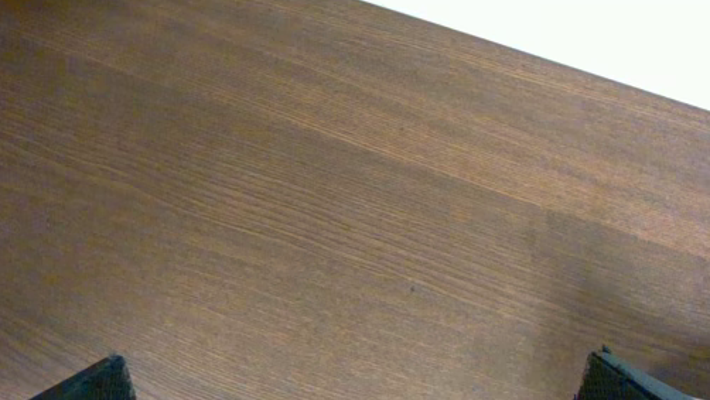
### What depth would a depth sensor at the camera report for the spot at (307, 178)?
41.3 centimetres

### Which of the two, the spot at (215, 289) or the spot at (280, 0), is further from the camera?
the spot at (280, 0)

### Out of the spot at (289, 331) and the spot at (542, 86), which is closer in?
the spot at (289, 331)

